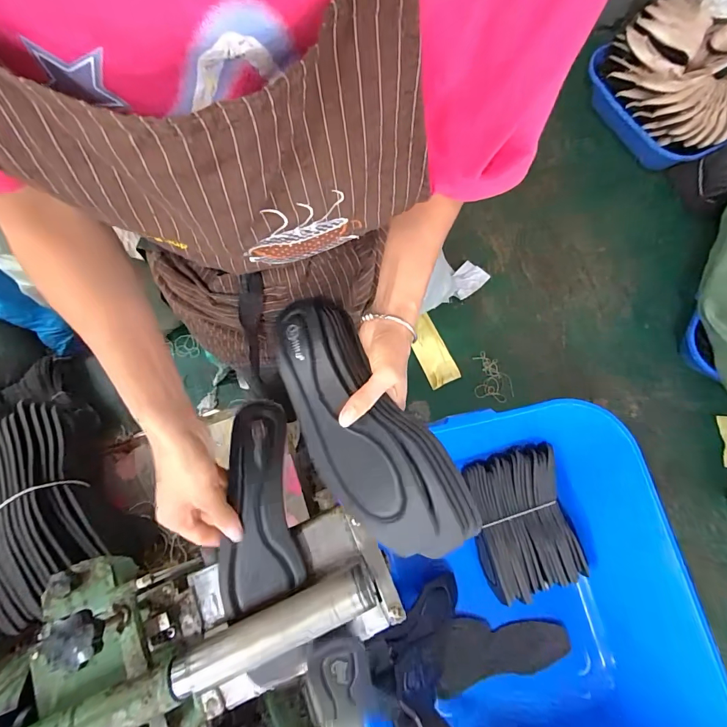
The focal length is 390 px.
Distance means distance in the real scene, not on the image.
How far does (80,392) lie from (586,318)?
1792mm

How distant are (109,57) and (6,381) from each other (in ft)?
4.617

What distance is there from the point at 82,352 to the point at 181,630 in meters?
1.298

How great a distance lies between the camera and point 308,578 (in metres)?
0.372

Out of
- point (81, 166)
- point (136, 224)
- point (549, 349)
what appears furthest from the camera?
point (549, 349)

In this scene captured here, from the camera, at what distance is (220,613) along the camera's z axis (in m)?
0.377

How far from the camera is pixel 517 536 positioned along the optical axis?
66.6cm

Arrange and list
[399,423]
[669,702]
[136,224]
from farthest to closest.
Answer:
[669,702], [399,423], [136,224]

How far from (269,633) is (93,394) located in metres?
1.294

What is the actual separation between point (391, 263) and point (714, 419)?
4.873 ft

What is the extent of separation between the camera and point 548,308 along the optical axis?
1.430 m

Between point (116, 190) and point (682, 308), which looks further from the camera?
point (682, 308)

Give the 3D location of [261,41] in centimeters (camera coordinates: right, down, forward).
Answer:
(-4.4, -14.1, 16.8)

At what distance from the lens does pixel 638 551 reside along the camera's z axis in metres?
0.639

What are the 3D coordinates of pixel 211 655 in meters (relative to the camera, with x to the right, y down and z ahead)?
(-0.128, 0.246, 0.325)

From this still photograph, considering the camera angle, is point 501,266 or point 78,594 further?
point 501,266

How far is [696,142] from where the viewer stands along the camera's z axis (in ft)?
4.508

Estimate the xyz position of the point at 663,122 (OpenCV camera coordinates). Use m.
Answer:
(1.084, -0.872, 1.394)

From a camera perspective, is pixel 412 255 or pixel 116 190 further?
pixel 412 255

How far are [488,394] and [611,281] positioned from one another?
676 millimetres

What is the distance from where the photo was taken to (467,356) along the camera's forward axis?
139.4 cm

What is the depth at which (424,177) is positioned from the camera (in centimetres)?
25.3

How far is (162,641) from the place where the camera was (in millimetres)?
357
